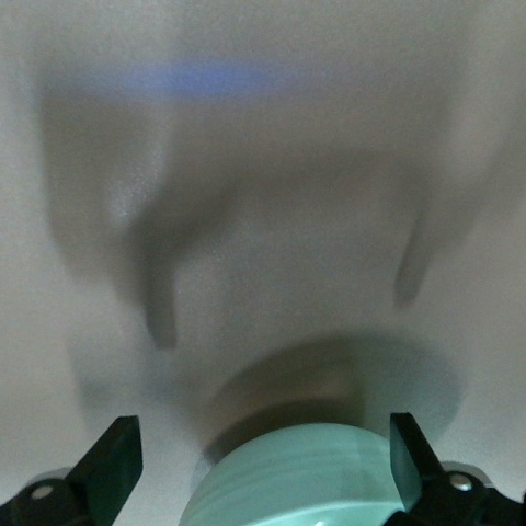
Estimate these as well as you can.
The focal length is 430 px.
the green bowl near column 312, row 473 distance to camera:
15.9 centimetres
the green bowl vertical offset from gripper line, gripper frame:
Down by 1.9 centimetres
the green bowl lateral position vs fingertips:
Right by 1.7 centimetres
